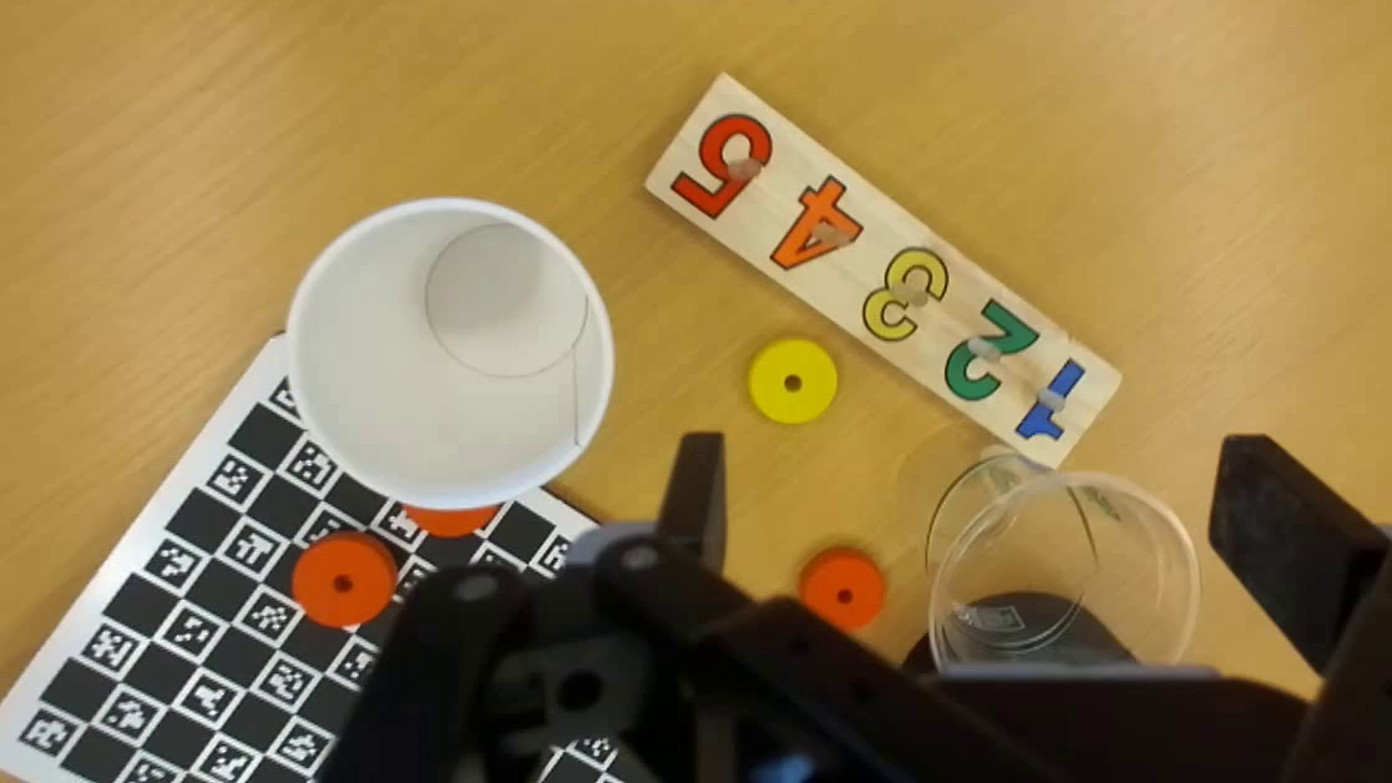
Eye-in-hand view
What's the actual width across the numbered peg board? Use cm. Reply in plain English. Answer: My estimate is 5.4 cm.
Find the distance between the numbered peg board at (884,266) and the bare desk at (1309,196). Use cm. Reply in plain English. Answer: Approximately 19.9 cm.
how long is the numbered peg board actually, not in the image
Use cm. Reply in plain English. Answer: close to 21.5 cm
